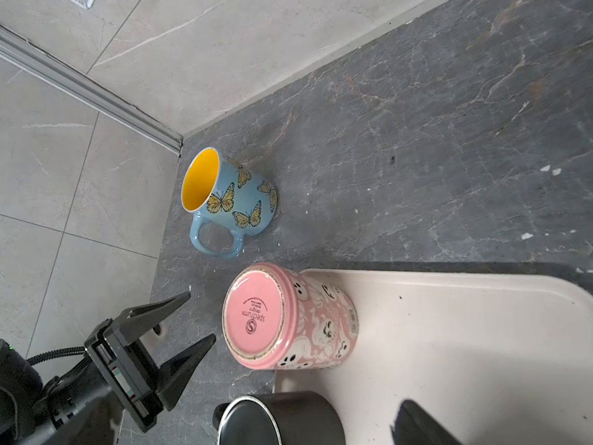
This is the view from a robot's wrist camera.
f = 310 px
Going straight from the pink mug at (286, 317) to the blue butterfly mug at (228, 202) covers 19.3 cm.
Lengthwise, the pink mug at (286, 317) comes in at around 13.7 cm.
